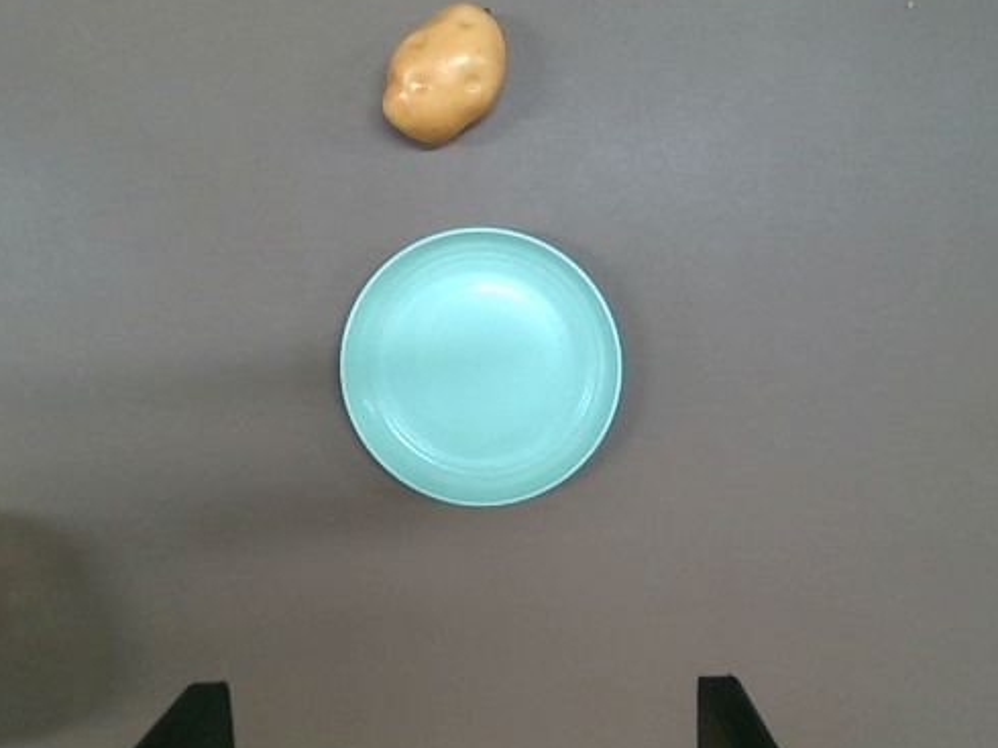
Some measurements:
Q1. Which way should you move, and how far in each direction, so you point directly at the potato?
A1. Left 0.040 m, up 0.218 m.

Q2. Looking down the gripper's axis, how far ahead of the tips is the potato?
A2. 0.369 m.

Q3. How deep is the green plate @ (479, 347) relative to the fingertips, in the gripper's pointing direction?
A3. 0.421 m.

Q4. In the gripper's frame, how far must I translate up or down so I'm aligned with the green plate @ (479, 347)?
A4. Up 0.038 m.

